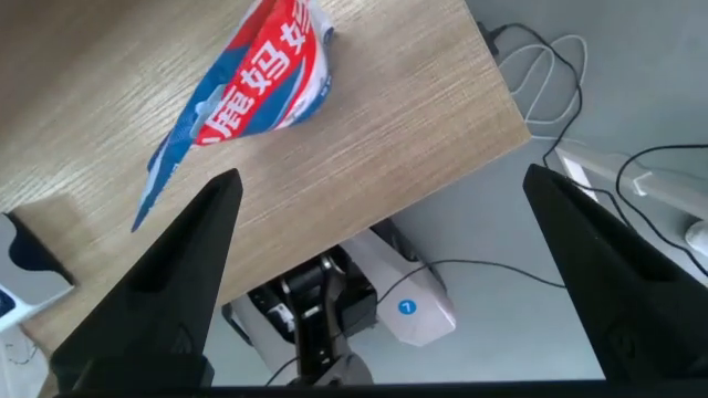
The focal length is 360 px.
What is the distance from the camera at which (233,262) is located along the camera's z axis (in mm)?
305

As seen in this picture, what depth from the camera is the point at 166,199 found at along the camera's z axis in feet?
0.97

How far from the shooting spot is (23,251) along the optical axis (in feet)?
1.04

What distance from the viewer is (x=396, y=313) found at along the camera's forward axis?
1.05 meters
